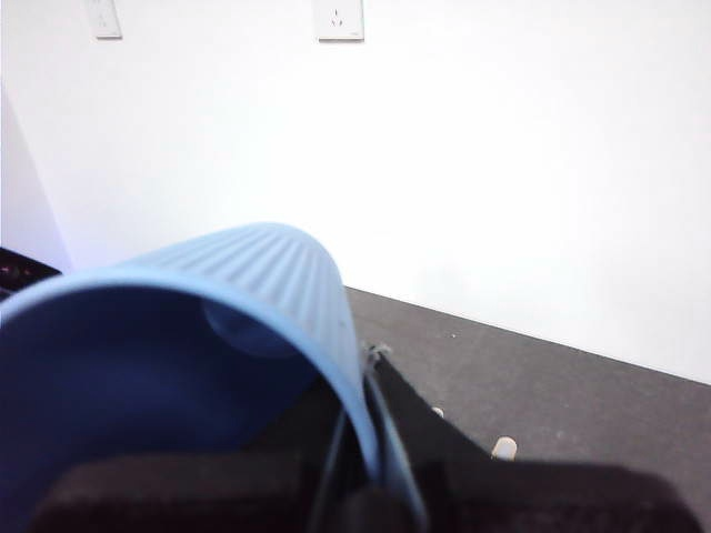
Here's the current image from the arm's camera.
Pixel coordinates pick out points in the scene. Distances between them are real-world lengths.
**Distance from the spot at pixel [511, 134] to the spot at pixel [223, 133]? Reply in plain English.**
The straight-line distance between the spot at pixel [223, 133] and the spot at pixel [511, 134] is 542 mm.

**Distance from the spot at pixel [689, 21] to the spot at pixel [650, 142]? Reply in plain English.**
The straight-line distance between the spot at pixel [650, 142] and the spot at pixel [689, 21] is 141 mm.

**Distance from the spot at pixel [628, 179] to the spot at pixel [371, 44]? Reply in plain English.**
The straight-line distance between the spot at pixel [371, 44] and the spot at pixel [628, 179] is 410 mm.

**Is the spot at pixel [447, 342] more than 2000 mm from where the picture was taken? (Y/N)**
N

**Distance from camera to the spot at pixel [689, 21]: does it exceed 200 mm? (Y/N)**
Y

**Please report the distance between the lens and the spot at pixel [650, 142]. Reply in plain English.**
The spot at pixel [650, 142] has a depth from the camera of 638 mm.

